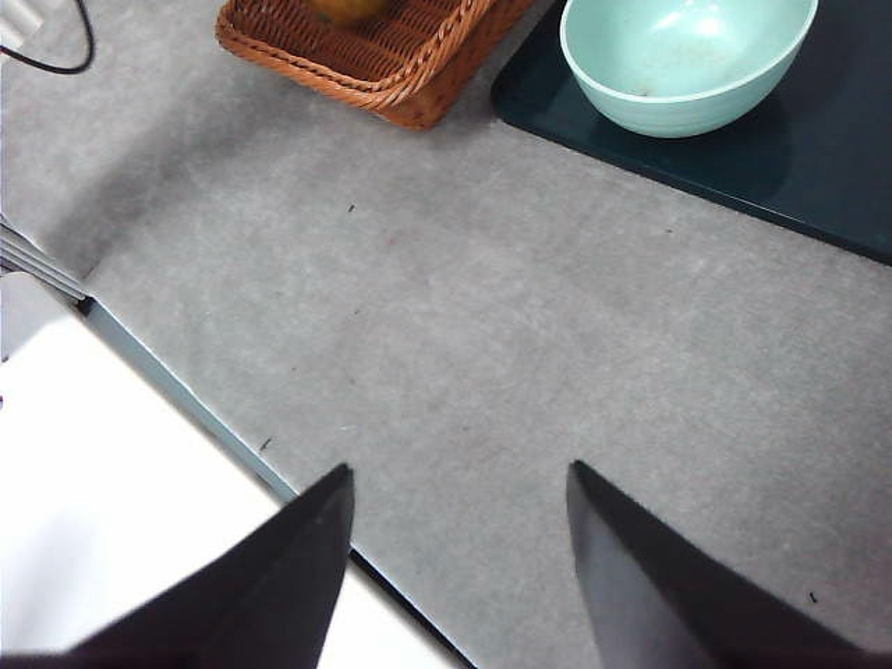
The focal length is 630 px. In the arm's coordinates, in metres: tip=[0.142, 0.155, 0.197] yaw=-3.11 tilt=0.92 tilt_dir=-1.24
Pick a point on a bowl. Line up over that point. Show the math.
Bowl: at (671, 68)
Where the gripper would land: (607, 586)
Offset right in the picture ≈ 0.069 m
Offset up in the picture ≈ 0.274 m
Picture right, in the arm's axes = (cos(yaw), sin(yaw)) = (cos(-3.11), sin(-3.11)) = (-1.000, -0.032)
Picture up, in the arm's axes = (-sin(yaw), cos(yaw)) = (0.032, -1.000)
Move = offset right · picture right + offset up · picture up = 0.069 · (-1.000, -0.032) + 0.274 · (0.032, -1.000) = (-0.060, -0.276) m
Goal = tip + move = (0.142, 0.155) + (-0.060, -0.276) = (0.082, -0.121) m
Length of the move = √((-0.060)² + (-0.276)²) = 0.282 m
Lined up before the move (within 0.02 m)? 0.282 ≥ 0.02, so no
